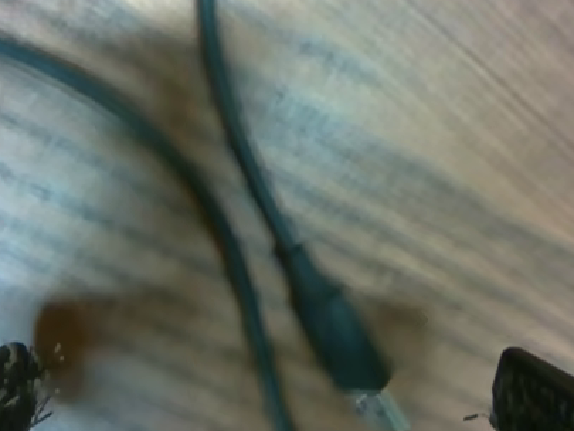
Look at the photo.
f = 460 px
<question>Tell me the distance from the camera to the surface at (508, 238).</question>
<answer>The depth is 12.3 cm.</answer>
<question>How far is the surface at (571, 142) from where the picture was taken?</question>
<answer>Somewhere near 12.2 cm.</answer>
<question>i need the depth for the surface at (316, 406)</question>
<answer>11.8 cm.</answer>
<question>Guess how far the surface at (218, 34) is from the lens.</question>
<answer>Its depth is about 9.8 cm.</answer>
